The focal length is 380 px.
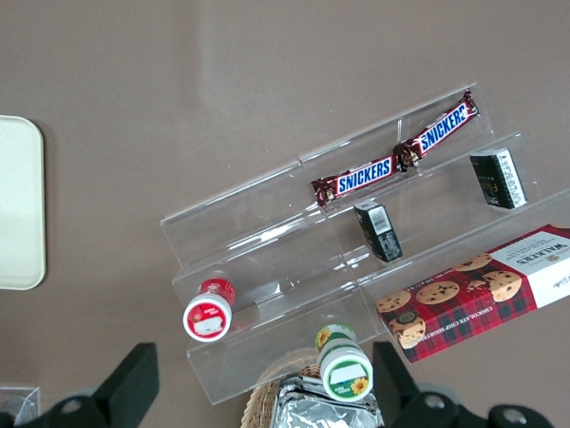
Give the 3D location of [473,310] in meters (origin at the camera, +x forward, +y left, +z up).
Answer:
(0.367, -0.185, -0.095)

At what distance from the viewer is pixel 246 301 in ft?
1.970

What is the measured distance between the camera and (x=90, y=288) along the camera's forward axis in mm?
589

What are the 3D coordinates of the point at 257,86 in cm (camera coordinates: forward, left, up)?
(56.1, 4.0, 19.0)

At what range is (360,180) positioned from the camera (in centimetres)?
50.6

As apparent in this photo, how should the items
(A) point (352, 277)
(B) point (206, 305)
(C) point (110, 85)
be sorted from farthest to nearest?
(C) point (110, 85), (A) point (352, 277), (B) point (206, 305)

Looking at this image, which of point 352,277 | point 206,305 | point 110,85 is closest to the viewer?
point 206,305

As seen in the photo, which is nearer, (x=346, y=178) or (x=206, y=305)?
(x=206, y=305)

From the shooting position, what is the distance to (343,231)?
1.952 feet

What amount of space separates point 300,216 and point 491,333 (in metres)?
0.370

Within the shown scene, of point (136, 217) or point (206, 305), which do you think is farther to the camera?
point (136, 217)

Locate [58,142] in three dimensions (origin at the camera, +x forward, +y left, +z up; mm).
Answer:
(562, 330, 105)

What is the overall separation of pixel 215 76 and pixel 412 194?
35.1 cm

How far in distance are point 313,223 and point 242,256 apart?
12.0 cm

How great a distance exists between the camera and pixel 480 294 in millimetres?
367

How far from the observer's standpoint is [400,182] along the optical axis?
0.574m

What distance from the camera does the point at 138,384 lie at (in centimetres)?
12.5

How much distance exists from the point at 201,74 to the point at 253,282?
0.322 metres

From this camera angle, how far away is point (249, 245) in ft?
1.909

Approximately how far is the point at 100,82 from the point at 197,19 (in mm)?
166

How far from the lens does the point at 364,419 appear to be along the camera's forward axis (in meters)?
0.532

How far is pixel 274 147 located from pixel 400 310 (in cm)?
30.0

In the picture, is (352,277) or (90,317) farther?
(90,317)
